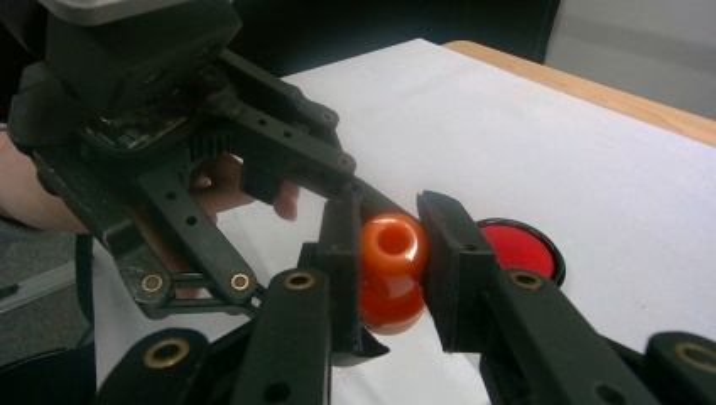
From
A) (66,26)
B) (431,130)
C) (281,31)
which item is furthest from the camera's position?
(281,31)

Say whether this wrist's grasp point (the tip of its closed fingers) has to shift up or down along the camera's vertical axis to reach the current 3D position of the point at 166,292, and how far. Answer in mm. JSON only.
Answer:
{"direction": "down", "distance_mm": 18}

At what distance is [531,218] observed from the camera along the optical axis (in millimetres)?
276

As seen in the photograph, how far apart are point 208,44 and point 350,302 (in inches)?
3.09

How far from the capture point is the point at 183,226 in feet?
0.353

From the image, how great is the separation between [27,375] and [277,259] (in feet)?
0.741

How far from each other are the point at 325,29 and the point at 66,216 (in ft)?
2.326

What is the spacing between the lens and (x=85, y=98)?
9.5 centimetres

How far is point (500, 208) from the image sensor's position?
28.7 cm

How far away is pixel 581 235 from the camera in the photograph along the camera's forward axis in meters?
0.261

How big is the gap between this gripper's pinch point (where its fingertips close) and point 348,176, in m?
0.034

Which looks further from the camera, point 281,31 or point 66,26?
point 281,31

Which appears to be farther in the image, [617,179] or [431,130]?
[431,130]

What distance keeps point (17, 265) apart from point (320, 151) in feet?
5.103

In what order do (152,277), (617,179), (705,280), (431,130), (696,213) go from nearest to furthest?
(152,277), (705,280), (696,213), (617,179), (431,130)

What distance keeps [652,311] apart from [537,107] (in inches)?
10.12

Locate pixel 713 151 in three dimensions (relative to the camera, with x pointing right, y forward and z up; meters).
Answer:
(0.316, 0.324, 0.045)

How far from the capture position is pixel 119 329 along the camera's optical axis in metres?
0.228

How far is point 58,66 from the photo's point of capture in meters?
0.091

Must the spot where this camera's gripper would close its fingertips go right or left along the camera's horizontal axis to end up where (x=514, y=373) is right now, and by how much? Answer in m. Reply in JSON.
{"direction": "right", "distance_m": 0.017}

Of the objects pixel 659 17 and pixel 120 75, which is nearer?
pixel 120 75

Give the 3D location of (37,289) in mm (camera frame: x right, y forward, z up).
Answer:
(-991, 1131, -272)

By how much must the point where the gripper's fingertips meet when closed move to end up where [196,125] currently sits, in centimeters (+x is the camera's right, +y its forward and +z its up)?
(-6.2, 0.9, 3.2)

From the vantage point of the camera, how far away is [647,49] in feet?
4.310

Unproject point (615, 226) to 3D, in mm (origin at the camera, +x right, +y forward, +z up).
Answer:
(188, 265, -18)

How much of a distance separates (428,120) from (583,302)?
0.239 m

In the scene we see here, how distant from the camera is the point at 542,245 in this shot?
24.0cm
